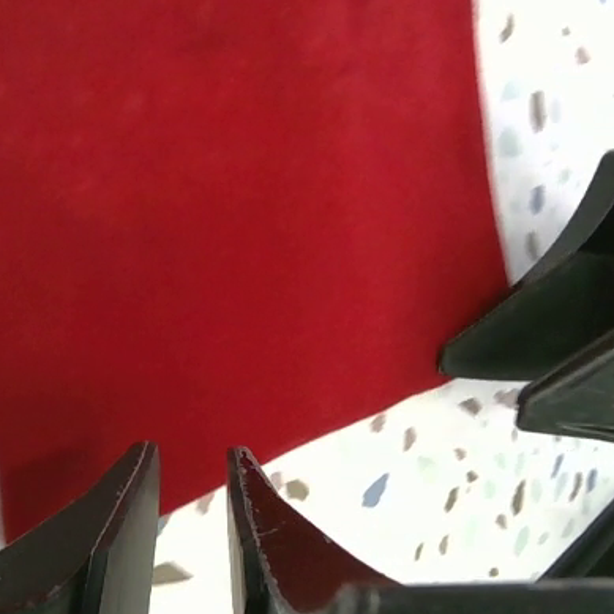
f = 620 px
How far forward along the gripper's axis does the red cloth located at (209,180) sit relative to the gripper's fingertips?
9.3 cm forward.
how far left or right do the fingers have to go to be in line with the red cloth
My estimate is 0.4 cm right.
